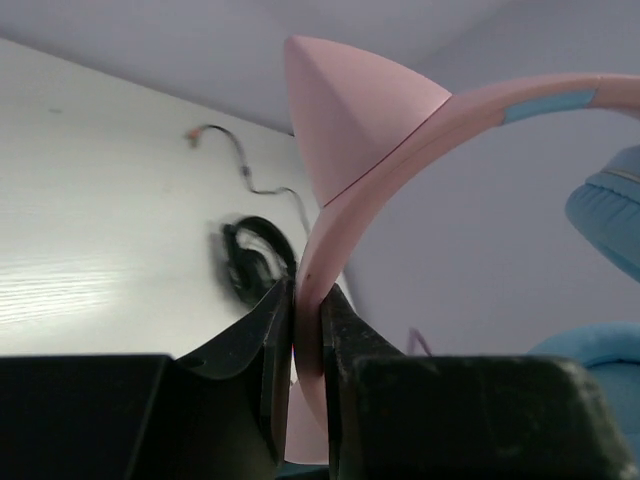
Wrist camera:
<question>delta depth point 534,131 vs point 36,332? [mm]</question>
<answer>345 millimeters</answer>
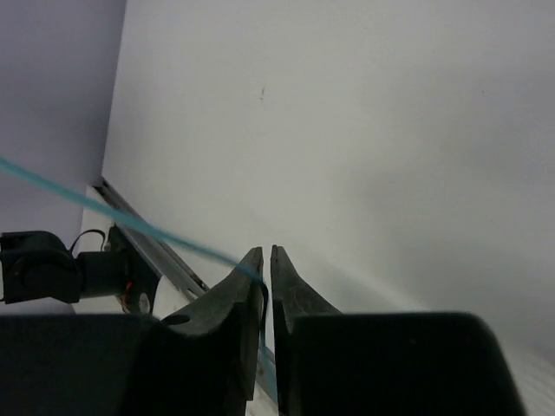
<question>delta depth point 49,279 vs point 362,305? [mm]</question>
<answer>194 millimeters</answer>
